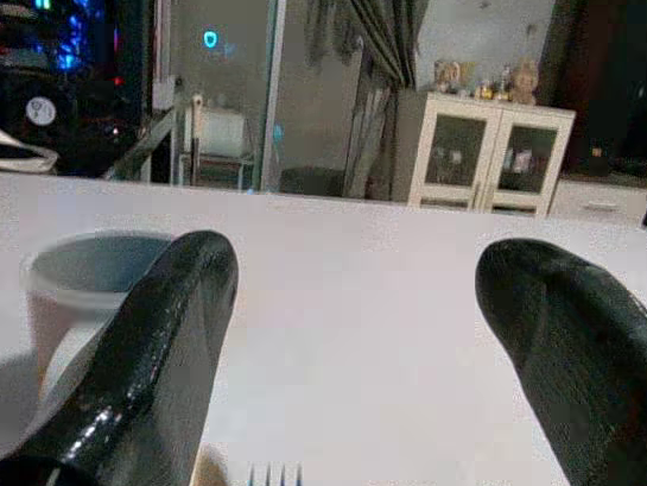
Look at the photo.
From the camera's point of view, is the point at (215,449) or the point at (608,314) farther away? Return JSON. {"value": "point at (215,449)"}
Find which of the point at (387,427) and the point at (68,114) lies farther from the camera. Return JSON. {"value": "point at (68,114)"}
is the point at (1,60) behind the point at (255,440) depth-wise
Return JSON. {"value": true}
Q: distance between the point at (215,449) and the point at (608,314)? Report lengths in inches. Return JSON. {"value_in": 7.9}
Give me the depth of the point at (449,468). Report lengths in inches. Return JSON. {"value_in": 9.3}
